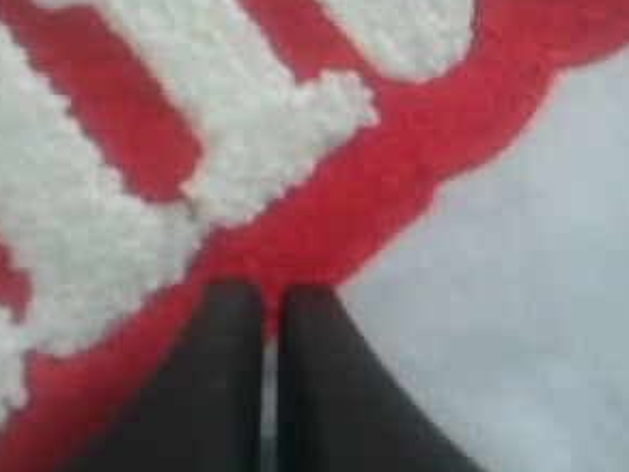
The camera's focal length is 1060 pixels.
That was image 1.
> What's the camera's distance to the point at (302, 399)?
Roughly 9.1 cm from the viewpoint.
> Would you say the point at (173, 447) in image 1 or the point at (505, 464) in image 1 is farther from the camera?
I think the point at (505, 464) in image 1.
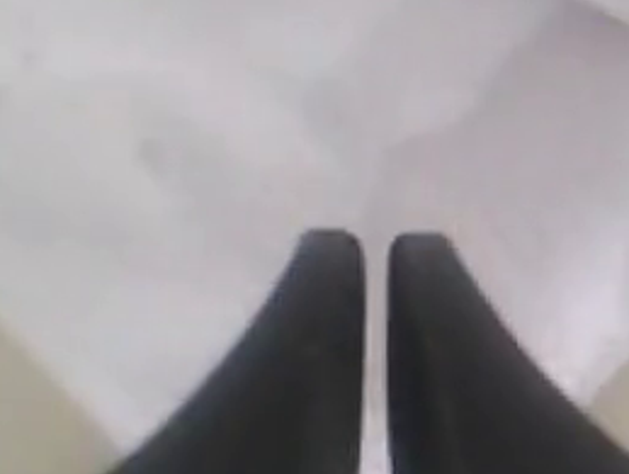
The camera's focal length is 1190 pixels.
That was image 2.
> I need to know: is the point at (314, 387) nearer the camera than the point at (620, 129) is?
Yep
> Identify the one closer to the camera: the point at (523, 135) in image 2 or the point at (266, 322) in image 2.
Going with the point at (266, 322) in image 2.
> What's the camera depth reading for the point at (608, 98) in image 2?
I'd say 22.1 cm.
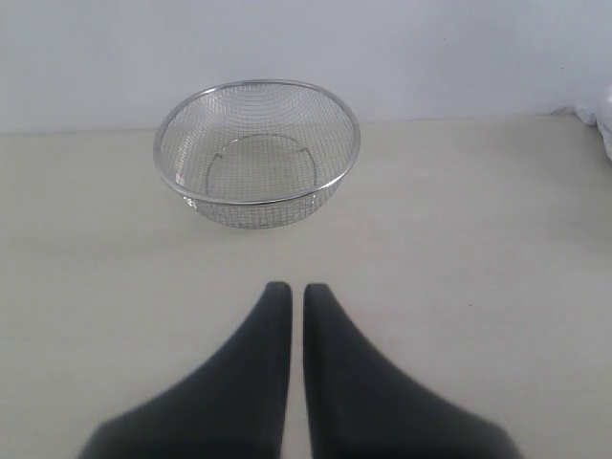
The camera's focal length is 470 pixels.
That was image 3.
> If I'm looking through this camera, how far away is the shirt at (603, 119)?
Estimated at 59.5 cm.
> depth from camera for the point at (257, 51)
It's roughly 61.8 cm from the lens.
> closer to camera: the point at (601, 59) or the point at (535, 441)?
Should be the point at (535, 441).
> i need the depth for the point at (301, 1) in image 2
About 20.5 cm from the camera.
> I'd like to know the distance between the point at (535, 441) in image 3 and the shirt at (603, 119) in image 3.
Somewhere around 46.7 cm.
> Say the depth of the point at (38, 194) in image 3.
Somewhere near 54.4 cm.
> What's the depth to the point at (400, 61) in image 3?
That's 62.6 cm.
